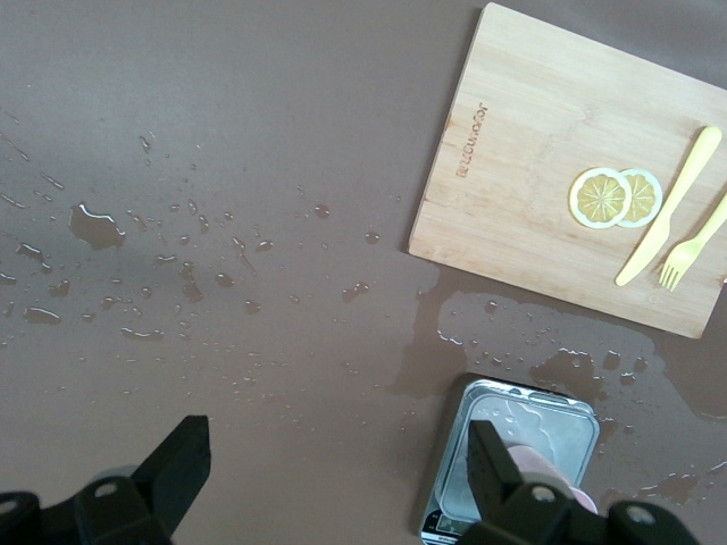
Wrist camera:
point [525, 134] observed depth - 418 mm
farther of point [141, 468] and point [26, 193] - point [26, 193]
depth at point [103, 309] - 439 mm
point [26, 193]–point [103, 309] distance - 129 mm
dist point [403, 334] to point [525, 134] - 230 mm
point [15, 166] depth estimate - 410 mm
